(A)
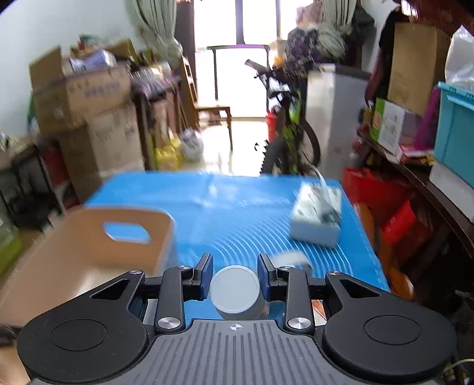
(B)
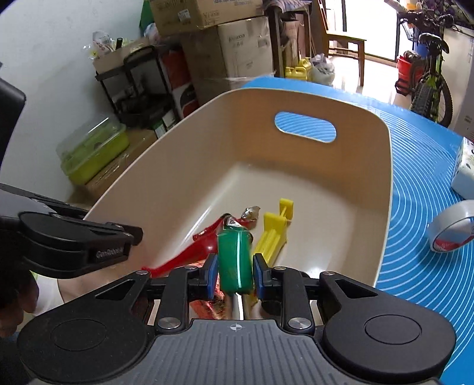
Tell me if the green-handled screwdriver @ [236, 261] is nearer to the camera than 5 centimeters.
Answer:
No
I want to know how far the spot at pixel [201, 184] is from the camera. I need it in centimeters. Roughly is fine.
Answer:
27
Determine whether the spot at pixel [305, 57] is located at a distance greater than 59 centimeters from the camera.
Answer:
Yes
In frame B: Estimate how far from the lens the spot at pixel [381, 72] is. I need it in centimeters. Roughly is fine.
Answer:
164
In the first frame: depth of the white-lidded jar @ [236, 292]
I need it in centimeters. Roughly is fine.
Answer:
11
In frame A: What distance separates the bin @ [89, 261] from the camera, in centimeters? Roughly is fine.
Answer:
31
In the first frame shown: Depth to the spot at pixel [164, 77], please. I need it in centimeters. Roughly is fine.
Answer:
134
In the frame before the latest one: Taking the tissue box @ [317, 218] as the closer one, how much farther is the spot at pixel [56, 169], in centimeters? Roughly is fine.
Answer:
48
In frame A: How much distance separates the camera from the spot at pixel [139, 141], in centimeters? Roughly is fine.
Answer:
117
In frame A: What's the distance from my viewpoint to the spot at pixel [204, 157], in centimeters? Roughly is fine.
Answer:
188
